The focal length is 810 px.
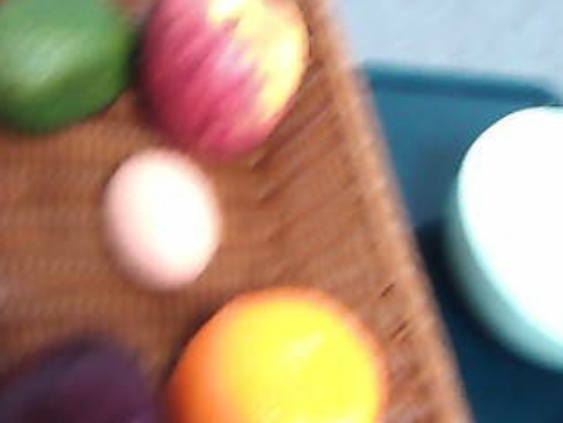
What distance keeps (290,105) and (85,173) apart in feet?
0.338

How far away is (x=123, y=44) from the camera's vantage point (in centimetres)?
36.3

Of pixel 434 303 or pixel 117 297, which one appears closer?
pixel 117 297

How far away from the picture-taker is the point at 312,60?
399mm

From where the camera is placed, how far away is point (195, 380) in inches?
11.18

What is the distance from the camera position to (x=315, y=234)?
0.369m

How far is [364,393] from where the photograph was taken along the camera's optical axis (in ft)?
0.942

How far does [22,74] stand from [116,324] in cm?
10.6

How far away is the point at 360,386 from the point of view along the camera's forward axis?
0.287 metres

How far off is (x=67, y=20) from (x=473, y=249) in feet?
0.656

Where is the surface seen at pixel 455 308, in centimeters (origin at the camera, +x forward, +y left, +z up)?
(41.6, -9.0, -5.0)

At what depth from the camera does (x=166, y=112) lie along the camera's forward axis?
0.367 meters

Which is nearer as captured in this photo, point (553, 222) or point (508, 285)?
point (508, 285)

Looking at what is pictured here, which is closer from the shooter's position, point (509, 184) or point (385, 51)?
point (509, 184)

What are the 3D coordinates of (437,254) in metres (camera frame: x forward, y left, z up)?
(0.432, -0.083, -0.023)

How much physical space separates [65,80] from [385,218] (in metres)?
0.144

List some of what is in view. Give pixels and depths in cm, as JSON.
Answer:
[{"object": "egg", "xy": [160, 218], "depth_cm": 32.9}]

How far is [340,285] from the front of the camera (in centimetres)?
35.0
